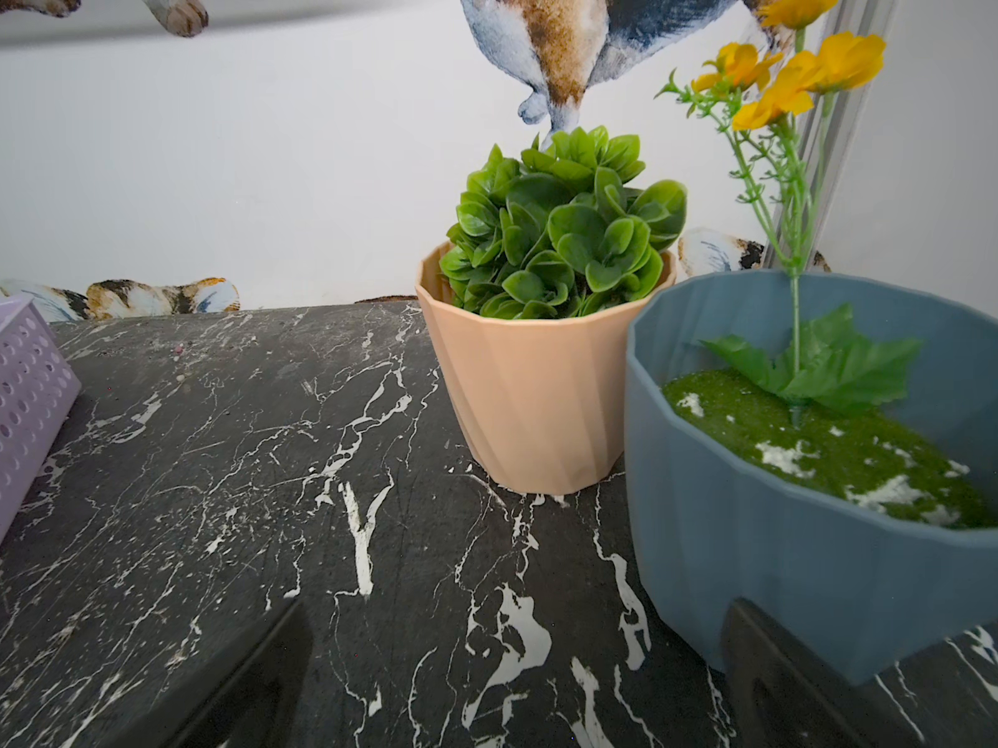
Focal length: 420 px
Query: What move do the gripper fingers need, in their own frame, to reach the peach pot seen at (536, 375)? (in centimetres)
Result: Estimate: 0.7 cm to the right, 0.5 cm up and 10.6 cm forward.
